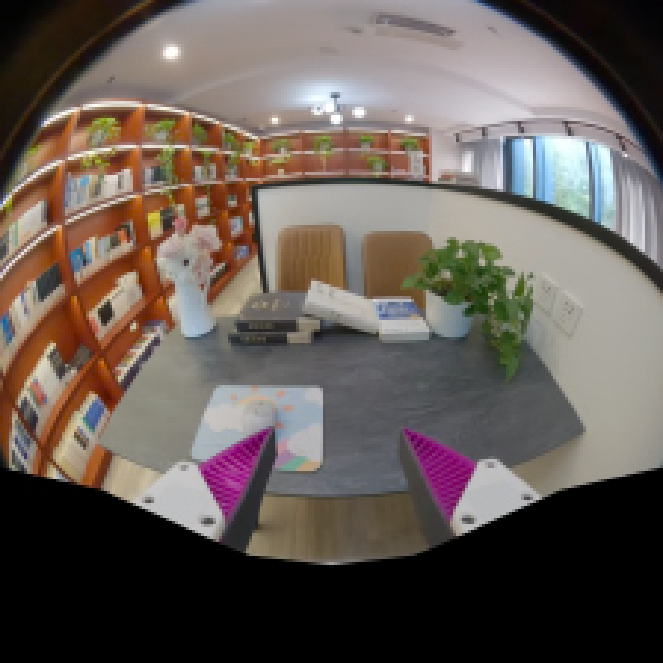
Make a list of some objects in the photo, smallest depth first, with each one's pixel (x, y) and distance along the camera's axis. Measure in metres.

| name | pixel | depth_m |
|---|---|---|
| white computer mouse | [256, 415] | 0.444 |
| colorful mouse pad | [229, 415] | 0.488 |
| green potted plant | [463, 282] | 0.517 |
| white wall socket | [546, 288] | 0.534 |
| white flower vase | [448, 321] | 0.655 |
| white book | [321, 300] | 0.692 |
| black book | [244, 338] | 0.694 |
| black book | [261, 312] | 0.720 |
| brown chair | [389, 256] | 1.253 |
| brown chair | [306, 253] | 1.497 |
| green potted plant | [199, 131] | 1.878 |
| gray curtain | [486, 155] | 2.810 |
| green potted plant | [409, 143] | 3.710 |
| green potted plant | [368, 140] | 3.783 |
| green potted plant | [324, 146] | 3.860 |
| green potted plant | [377, 161] | 3.957 |

